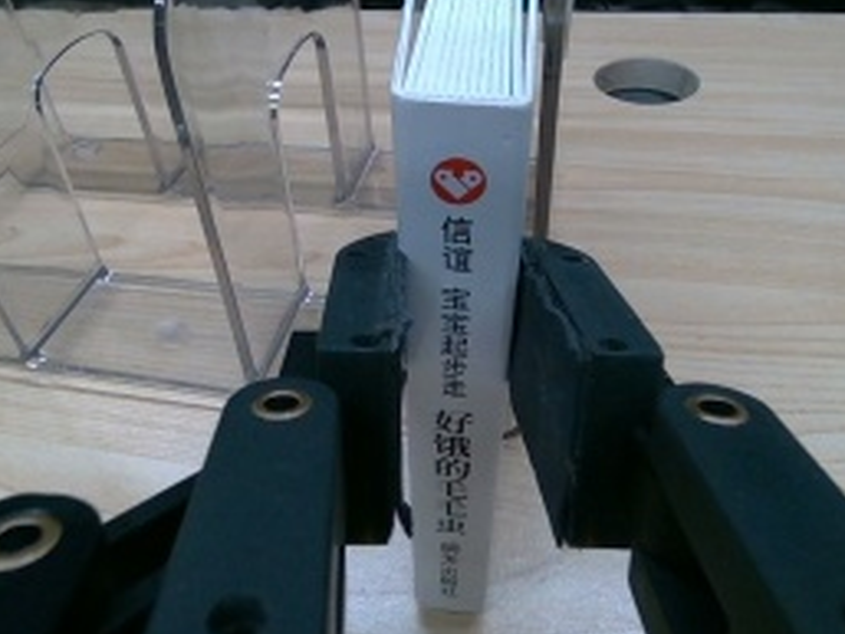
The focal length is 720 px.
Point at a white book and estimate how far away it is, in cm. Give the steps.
Position in the image: (484, 205)
Edges: (400, 240), (518, 246)
Apparent span = √((518 − 400)² + (246 − 240)²) = 118 px
True span ≈ 1.5 cm
Depth = focal length × true span ÷ apparent span = 720 × 1.5 ÷ 118 = 9.2 cm
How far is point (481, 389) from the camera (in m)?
0.104
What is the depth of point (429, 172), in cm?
8.5
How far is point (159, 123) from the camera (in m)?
0.289
